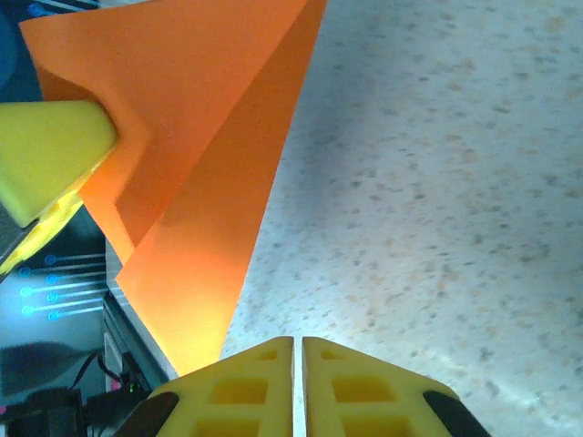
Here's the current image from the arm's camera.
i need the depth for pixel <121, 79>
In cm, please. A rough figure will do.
10 centimeters.
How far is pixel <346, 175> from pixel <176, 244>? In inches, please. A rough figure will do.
3 inches.
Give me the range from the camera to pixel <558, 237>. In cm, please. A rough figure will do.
10 centimeters.
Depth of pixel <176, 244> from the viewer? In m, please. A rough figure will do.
0.12 meters.
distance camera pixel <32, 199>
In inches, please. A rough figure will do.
4 inches.
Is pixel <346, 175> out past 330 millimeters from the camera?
Nope.
